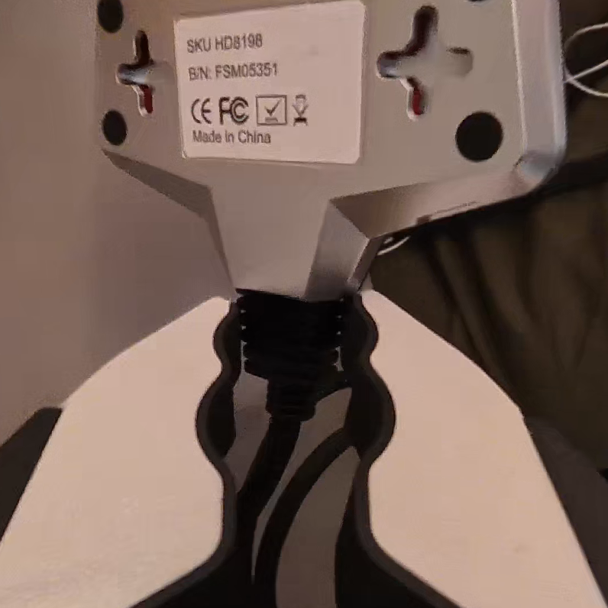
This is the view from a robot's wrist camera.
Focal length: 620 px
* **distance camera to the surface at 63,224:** 8 inches.
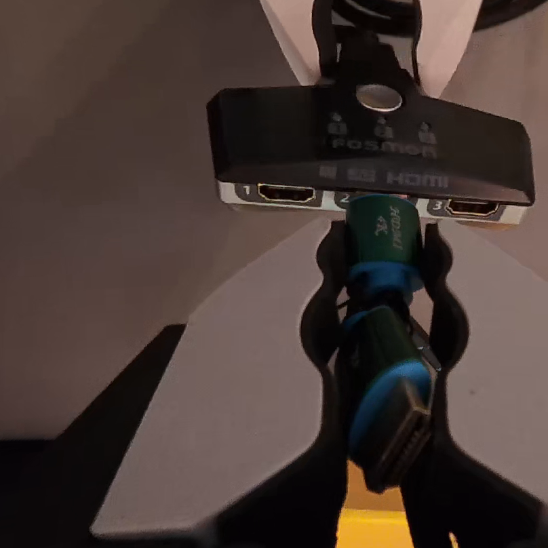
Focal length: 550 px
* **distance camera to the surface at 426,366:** 4 inches.
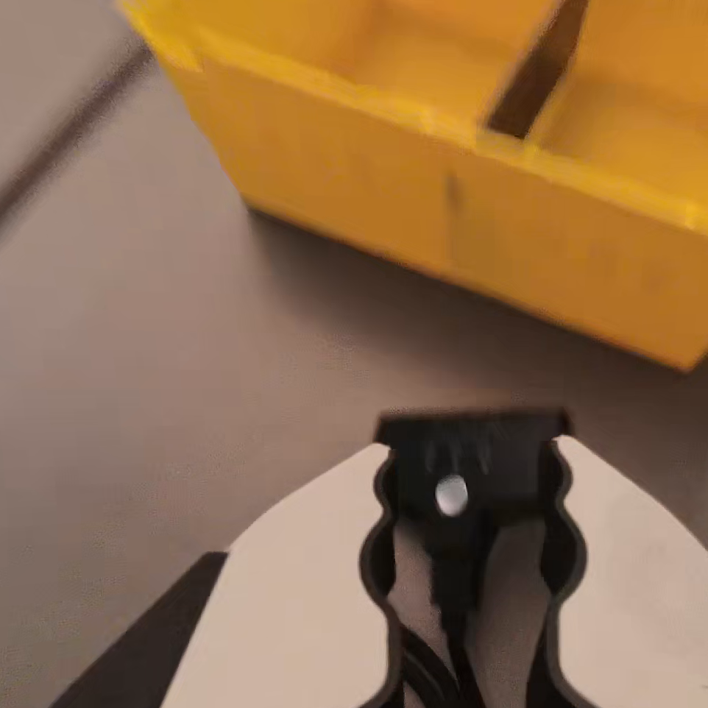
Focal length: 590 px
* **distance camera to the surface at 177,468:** 12 inches.
